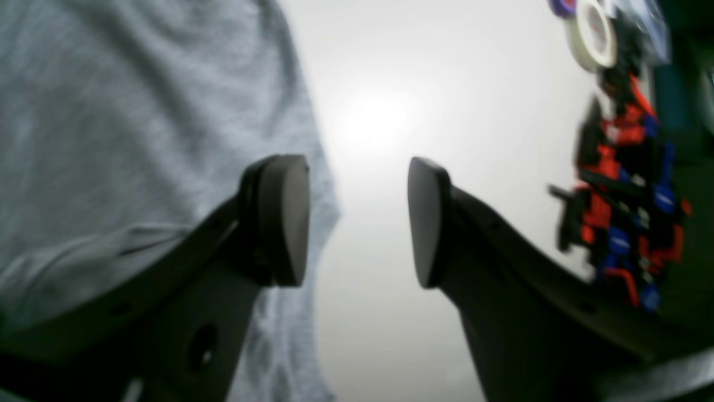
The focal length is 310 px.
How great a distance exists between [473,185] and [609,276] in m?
0.293

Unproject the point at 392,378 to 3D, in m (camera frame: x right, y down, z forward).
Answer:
(0.033, 0.162, 0.279)

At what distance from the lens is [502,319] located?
0.223ft

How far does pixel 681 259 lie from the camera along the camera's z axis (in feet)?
1.790

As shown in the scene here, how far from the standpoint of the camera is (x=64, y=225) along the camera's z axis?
6.53 inches

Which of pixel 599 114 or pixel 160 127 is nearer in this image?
pixel 160 127

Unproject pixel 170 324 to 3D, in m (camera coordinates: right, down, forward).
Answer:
(-0.035, 0.023, 0.058)

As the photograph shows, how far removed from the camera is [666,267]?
55.0 centimetres

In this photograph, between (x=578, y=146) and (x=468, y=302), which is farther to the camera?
(x=578, y=146)

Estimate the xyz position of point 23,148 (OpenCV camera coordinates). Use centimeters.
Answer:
(-17.7, -2.8, 15.9)

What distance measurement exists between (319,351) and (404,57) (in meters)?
0.288

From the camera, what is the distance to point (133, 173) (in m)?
0.185

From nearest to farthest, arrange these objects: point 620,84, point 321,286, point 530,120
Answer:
point 321,286 < point 530,120 < point 620,84

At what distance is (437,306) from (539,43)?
436 mm

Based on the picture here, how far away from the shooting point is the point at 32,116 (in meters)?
0.162

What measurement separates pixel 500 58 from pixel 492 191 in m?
0.185

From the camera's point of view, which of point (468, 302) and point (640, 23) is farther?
point (640, 23)

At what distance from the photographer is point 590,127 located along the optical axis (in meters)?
0.514

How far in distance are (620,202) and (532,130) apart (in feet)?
0.654

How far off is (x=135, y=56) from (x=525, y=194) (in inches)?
17.13

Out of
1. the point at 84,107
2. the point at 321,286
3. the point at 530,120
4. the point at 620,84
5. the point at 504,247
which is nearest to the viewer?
the point at 504,247

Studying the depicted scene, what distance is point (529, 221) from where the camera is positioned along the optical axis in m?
0.410

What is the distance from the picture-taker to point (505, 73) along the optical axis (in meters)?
0.411
